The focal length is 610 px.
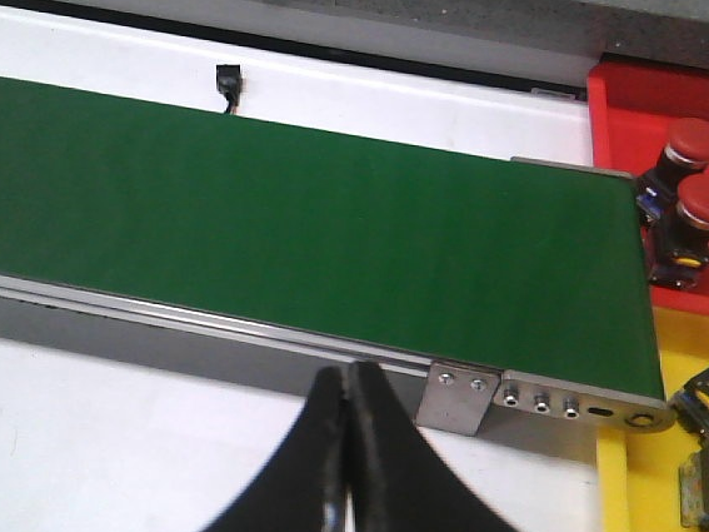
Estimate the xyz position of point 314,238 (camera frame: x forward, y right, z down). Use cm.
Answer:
(33.9, -2.2, -1.5)

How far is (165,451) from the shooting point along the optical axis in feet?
1.10

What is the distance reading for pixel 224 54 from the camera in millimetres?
554

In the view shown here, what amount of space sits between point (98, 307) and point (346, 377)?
0.25m

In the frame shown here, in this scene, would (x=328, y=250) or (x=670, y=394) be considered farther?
(x=670, y=394)

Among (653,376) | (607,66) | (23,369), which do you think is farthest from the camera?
(607,66)

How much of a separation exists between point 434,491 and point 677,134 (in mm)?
395

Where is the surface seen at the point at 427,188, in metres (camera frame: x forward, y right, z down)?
(0.367, 0.043, -0.046)

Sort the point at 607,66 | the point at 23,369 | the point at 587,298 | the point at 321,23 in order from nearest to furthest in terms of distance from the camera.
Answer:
the point at 587,298 < the point at 23,369 < the point at 607,66 < the point at 321,23

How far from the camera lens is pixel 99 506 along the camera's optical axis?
31.5 centimetres

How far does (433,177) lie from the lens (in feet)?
1.22

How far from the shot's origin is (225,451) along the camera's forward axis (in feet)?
1.10

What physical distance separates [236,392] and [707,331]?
28.0 centimetres

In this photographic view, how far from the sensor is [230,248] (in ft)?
1.09

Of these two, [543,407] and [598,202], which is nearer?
[543,407]

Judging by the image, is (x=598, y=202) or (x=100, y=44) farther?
(x=100, y=44)

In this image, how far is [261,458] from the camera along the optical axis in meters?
0.34

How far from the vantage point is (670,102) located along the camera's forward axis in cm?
51.7

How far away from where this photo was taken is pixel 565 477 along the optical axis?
1.107ft

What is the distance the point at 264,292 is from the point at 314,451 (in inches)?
9.25

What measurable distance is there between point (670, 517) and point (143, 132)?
36.8cm

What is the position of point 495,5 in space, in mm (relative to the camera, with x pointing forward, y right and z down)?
(477, 110, -202)

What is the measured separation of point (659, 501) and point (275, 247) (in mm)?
241
